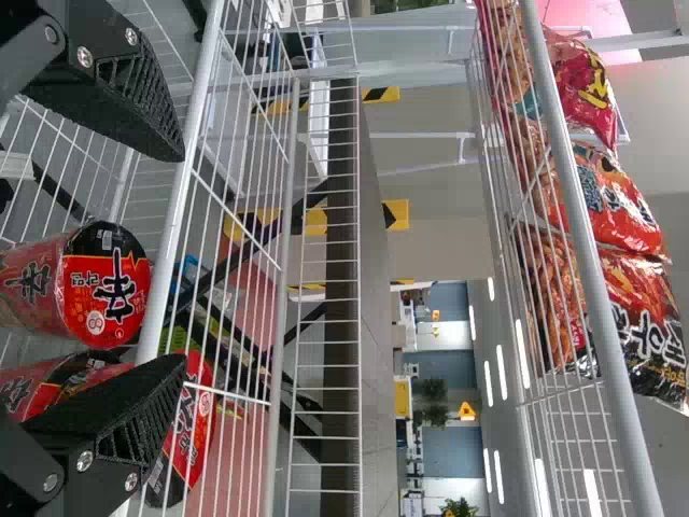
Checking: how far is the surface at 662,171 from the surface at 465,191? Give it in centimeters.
roughly 72.4 cm
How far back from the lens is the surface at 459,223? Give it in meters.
Its depth is about 1.738 m.
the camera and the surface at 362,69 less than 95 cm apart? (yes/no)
Yes
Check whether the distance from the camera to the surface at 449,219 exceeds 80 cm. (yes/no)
Yes
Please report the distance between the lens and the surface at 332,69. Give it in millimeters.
Close to 674 mm.
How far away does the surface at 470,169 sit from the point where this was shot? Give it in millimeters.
Close to 1719 mm.
